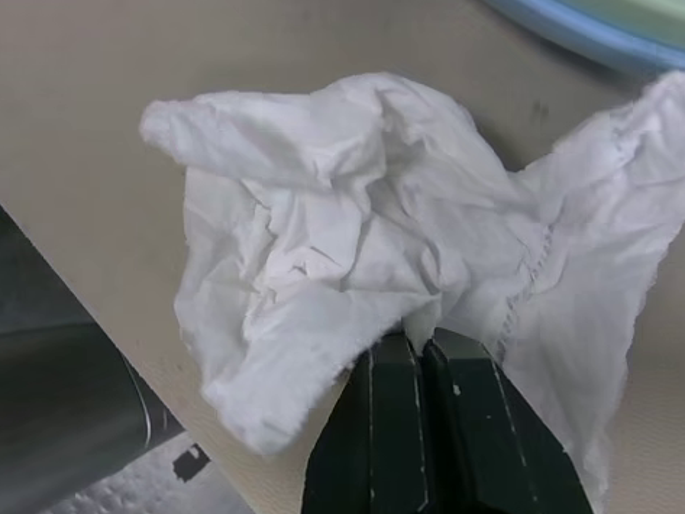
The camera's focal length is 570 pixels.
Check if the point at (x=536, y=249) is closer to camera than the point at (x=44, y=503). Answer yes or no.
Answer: yes
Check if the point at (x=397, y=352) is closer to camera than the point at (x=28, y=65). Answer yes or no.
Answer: yes
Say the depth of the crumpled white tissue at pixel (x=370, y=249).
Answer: about 9.4 cm
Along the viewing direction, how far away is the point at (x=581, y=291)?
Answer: about 9.8 cm
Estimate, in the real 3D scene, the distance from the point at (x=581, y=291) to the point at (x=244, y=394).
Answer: about 6.0 cm
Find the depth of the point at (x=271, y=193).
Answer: about 9.6 cm
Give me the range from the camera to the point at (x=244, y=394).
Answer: about 8.8 cm
